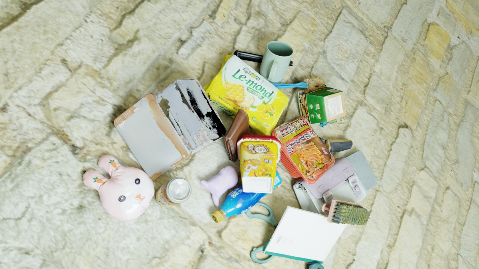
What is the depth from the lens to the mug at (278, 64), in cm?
103.1
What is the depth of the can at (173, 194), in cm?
79.9
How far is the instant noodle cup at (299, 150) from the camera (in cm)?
100.2
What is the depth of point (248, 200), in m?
0.879
